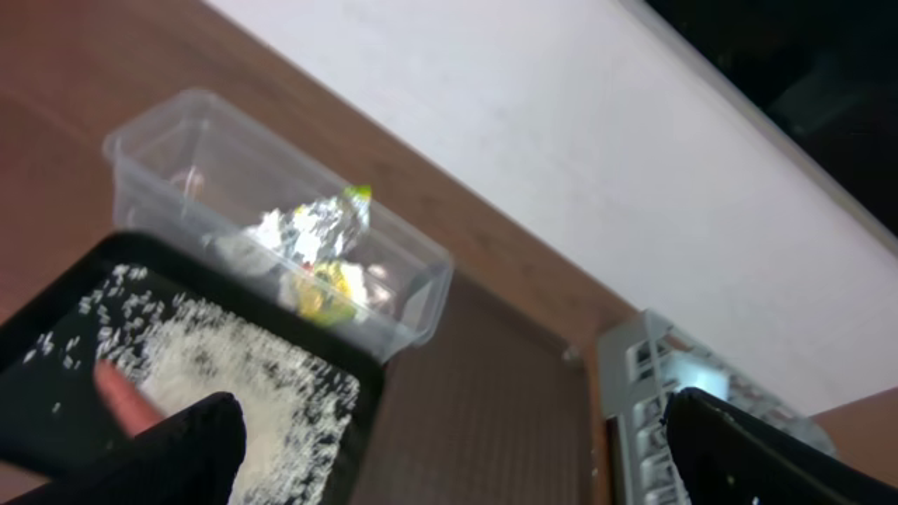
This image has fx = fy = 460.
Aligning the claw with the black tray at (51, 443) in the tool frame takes 0.275 m left and 0.181 m down.
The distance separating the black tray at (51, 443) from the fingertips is 0.361 m.
